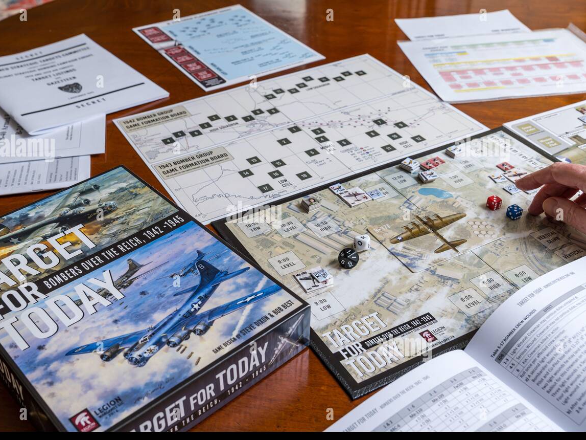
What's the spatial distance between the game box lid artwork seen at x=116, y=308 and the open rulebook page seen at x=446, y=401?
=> 32 cm
